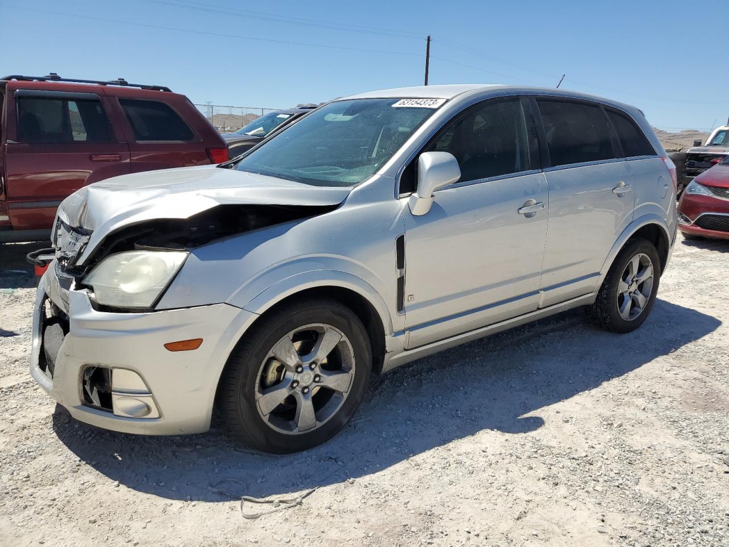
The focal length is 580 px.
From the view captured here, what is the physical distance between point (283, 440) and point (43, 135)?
15.2ft

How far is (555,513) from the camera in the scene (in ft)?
8.11

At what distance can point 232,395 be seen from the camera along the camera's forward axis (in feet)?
8.42

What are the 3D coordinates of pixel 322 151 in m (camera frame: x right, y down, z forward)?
(-0.25, -0.73, 3.47)

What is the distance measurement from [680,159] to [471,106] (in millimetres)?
10193

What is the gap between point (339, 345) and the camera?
2912mm

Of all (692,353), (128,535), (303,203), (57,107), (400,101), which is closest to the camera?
(128,535)

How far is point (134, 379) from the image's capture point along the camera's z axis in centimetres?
243

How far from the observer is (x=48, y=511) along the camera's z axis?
2404 mm

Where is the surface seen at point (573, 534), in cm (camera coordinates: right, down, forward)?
(85, 106, 235)

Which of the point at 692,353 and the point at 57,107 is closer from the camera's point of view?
the point at 692,353

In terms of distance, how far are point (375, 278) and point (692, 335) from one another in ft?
10.3

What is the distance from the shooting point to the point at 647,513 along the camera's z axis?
8.17ft

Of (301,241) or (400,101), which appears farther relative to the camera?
(400,101)

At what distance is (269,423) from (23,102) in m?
4.85

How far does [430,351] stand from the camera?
131 inches

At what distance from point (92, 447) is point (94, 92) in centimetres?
441

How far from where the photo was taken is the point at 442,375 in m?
3.74

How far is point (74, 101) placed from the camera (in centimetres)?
590

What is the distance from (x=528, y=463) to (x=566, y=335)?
6.24 feet

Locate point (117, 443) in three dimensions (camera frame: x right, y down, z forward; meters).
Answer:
(-1.23, 0.85, 2.87)

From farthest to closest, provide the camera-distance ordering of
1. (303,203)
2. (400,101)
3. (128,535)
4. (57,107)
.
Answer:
(57,107), (400,101), (303,203), (128,535)
